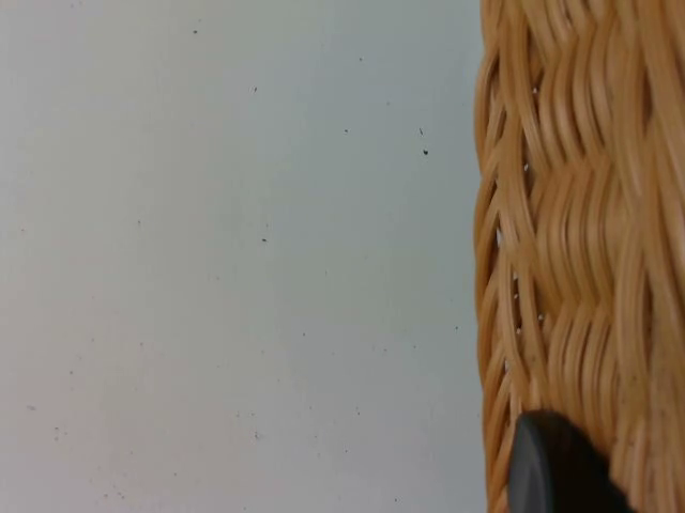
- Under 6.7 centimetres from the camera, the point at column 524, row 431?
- nope
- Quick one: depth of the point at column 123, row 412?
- 25.4 centimetres
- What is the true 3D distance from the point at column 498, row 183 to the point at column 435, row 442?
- 19.0 centimetres
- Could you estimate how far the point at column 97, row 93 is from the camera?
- 25.9 centimetres
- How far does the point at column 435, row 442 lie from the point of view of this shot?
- 29.6 centimetres
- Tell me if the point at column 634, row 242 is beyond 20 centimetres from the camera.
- nope
